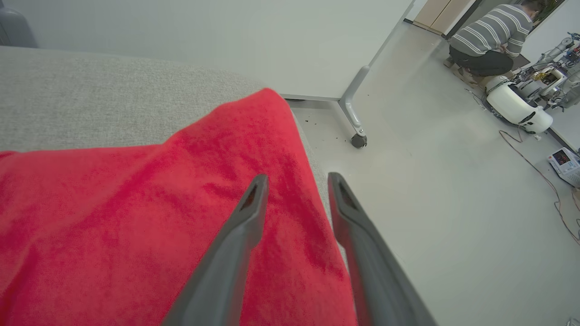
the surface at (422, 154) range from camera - 44 inches
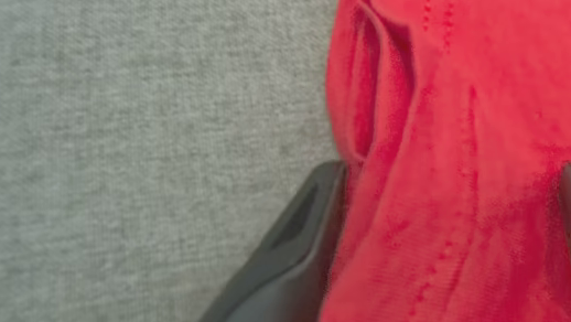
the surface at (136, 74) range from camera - 4 inches
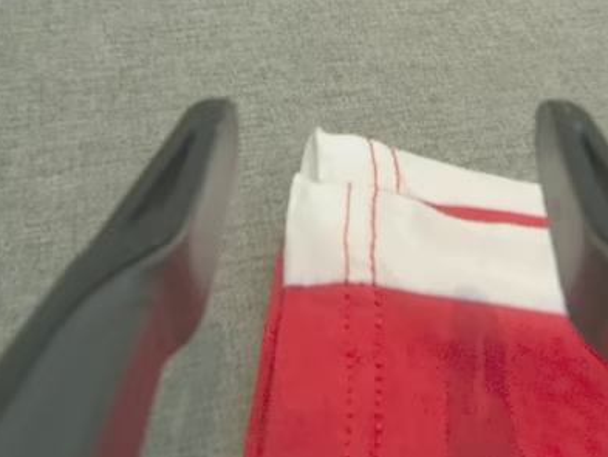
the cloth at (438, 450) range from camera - 5 inches
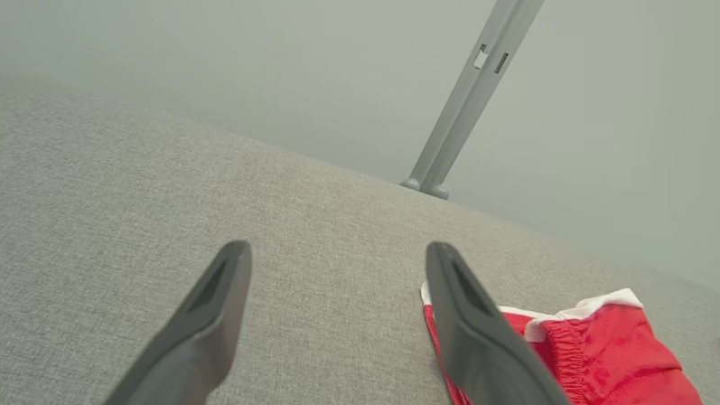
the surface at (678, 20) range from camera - 29 inches
